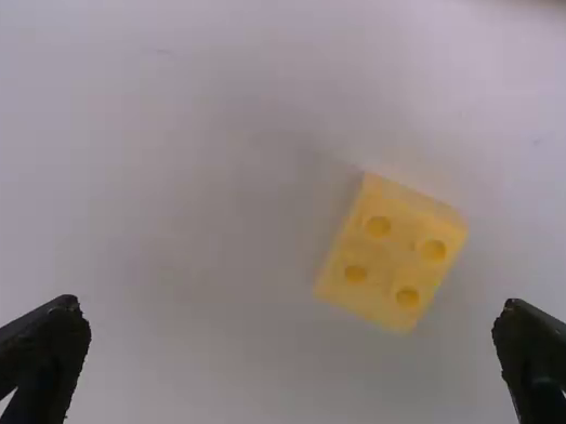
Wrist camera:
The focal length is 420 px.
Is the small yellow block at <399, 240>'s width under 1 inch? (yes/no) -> no
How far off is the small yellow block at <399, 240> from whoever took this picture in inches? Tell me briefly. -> I'd say 5.4 inches.
